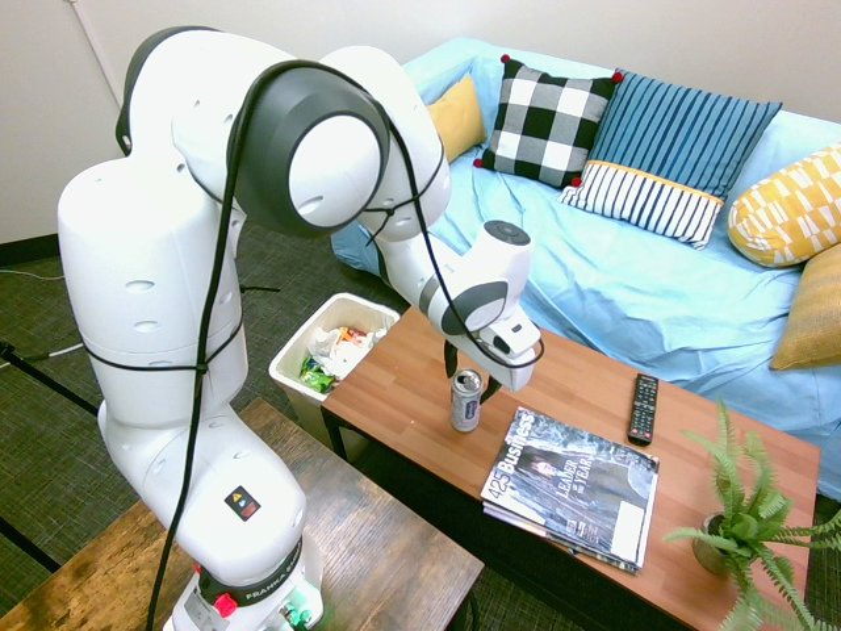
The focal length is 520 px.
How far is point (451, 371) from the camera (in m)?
0.95
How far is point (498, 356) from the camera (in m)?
0.82
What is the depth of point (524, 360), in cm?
78.8
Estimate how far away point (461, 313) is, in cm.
66.9
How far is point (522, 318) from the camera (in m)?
0.80
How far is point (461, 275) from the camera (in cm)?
67.4
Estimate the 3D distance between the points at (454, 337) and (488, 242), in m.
0.24
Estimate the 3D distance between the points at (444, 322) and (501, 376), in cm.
20.1
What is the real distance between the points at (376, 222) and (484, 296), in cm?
22.8
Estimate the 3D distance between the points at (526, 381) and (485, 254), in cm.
24.3
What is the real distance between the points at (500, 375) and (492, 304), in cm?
18.4
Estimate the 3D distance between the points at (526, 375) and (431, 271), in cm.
24.3
